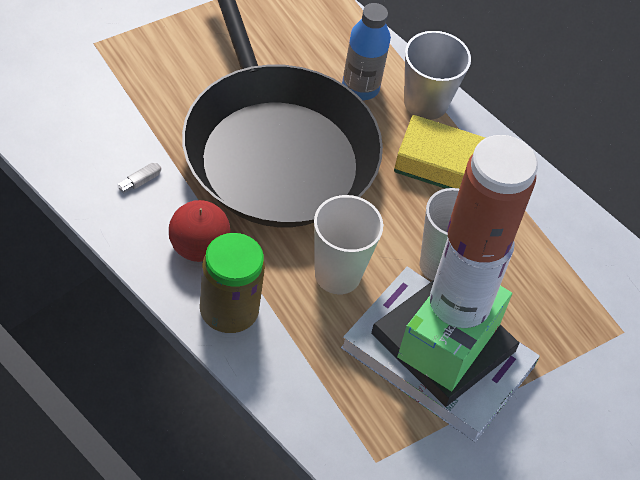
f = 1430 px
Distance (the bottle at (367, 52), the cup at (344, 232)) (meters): 0.24
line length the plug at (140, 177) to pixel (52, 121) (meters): 0.14
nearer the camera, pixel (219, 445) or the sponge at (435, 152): sponge at (435, 152)
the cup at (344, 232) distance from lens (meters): 1.64
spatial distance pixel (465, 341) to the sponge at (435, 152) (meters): 0.32
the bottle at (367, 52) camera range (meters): 1.74
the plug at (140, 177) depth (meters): 1.69
